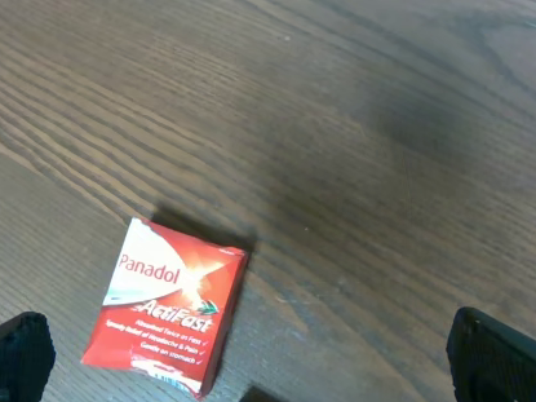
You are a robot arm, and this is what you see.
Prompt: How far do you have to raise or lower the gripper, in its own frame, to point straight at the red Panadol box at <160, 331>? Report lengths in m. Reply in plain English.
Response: Go 0.099m down.

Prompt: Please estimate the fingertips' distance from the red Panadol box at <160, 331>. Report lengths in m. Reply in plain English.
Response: Close to 0.145m.

